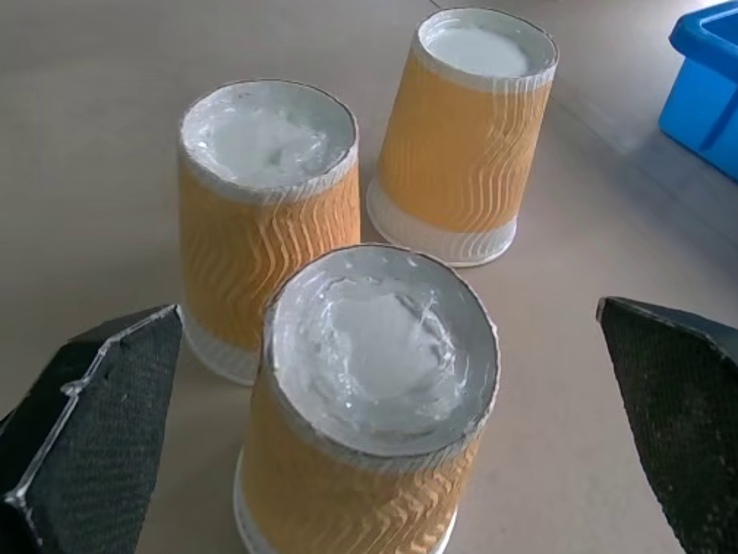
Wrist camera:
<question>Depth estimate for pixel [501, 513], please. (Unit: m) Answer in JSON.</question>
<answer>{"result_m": 0.190}</answer>
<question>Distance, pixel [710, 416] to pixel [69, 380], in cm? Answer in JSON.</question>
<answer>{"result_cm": 7.9}</answer>
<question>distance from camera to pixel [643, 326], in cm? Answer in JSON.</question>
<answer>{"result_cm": 9.0}</answer>
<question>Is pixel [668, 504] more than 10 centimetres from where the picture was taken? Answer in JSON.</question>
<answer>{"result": false}</answer>
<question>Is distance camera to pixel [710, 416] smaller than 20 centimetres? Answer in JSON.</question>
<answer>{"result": true}</answer>
